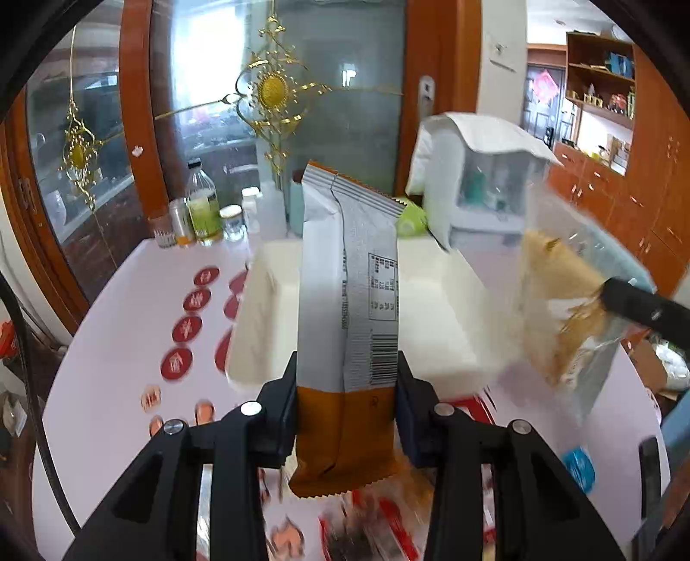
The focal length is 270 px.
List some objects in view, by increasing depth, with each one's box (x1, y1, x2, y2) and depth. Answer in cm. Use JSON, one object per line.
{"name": "white plastic bin", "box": [226, 237, 521, 399], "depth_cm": 36.9}
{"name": "green liquid bottle", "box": [186, 158, 223, 245], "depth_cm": 49.6}
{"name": "metal can", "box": [169, 198, 196, 246], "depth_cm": 52.7}
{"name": "glass jar", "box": [220, 205, 245, 242], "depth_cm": 54.8}

